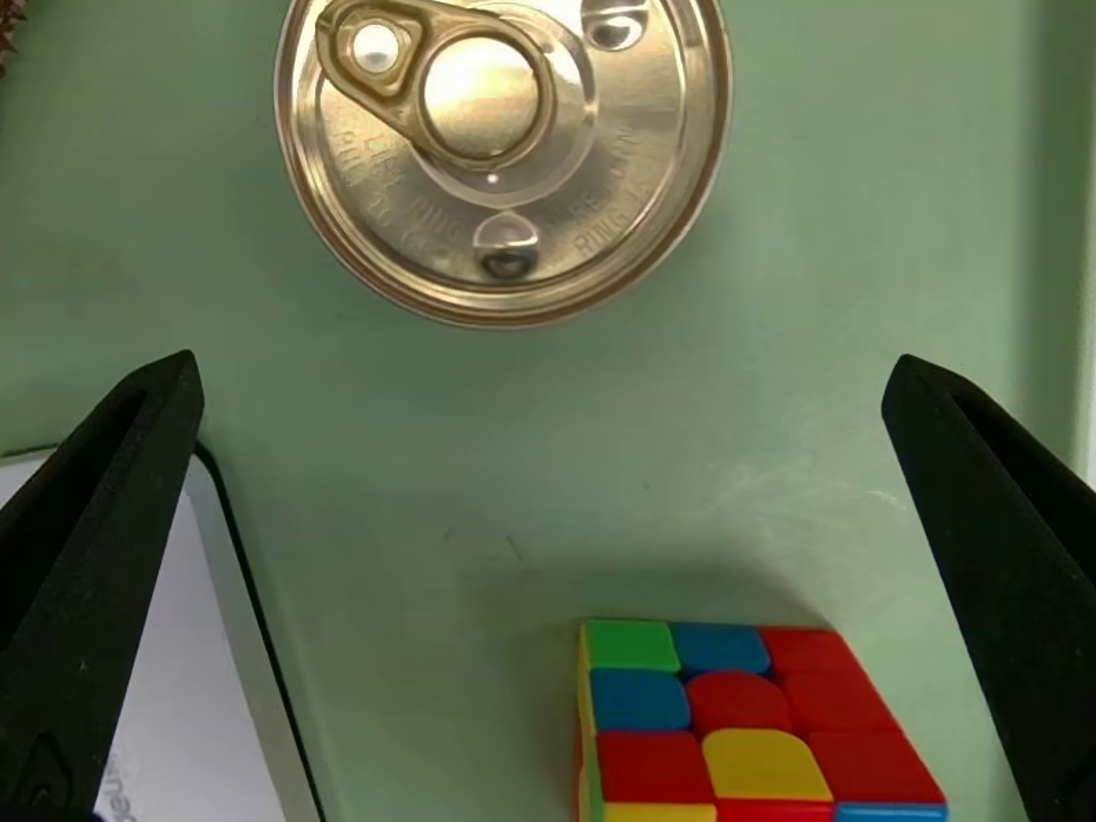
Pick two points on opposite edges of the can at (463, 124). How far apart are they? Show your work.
Physical span: about 6.6 cm
Endpoints: (278, 124), (727, 124)
Apparent span = 727 - 278 = 449 px
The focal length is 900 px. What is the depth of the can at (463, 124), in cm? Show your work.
Distance from the camera = focal length * physical span / apparent span = 900 * 6.6 / 449 = 13.2 cm
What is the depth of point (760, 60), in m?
0.160
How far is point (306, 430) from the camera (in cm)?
18.5
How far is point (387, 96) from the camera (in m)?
0.131
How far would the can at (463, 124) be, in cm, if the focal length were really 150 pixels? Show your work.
Distance from the camera = focal length * physical span / apparent span = 150 * 6.6 / 449 = 2.2 cm
